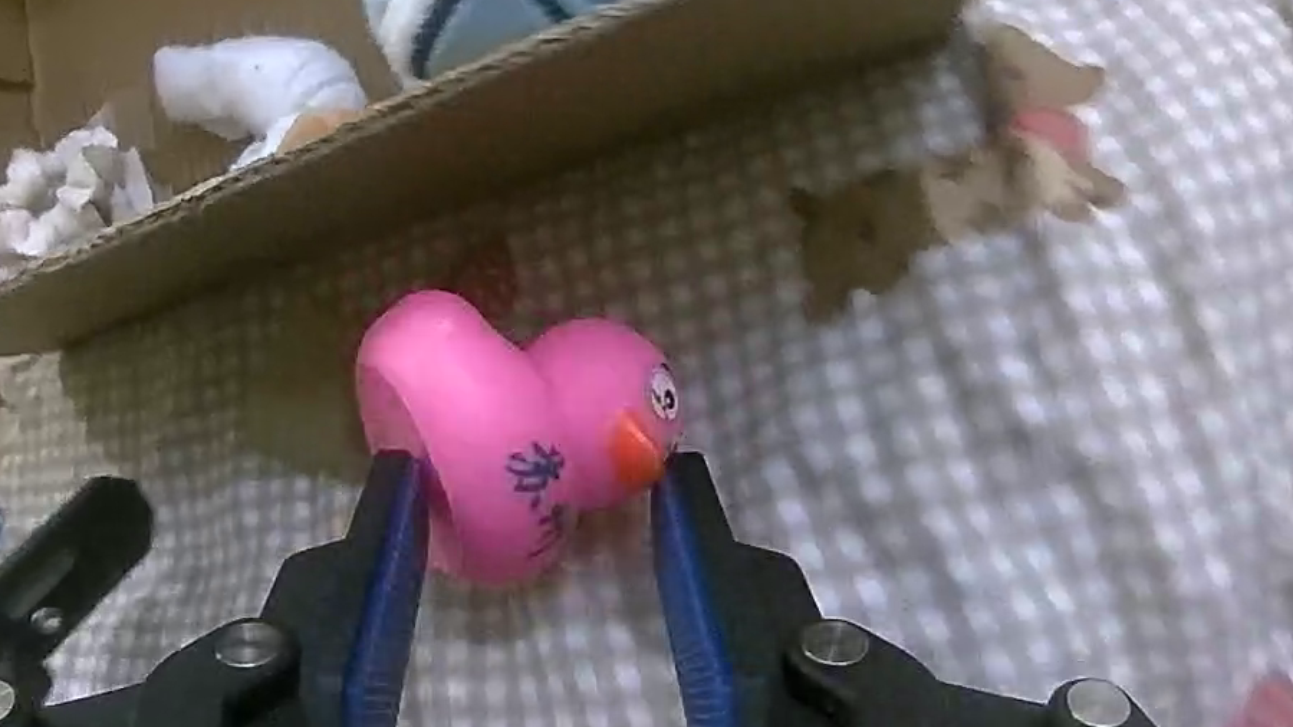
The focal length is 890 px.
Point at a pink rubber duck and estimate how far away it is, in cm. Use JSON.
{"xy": [529, 437], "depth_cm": 11.8}
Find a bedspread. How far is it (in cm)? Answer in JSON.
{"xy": [1151, 469], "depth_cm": 10.6}
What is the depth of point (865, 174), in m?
0.161
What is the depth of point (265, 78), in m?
0.204
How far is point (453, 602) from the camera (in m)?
0.158
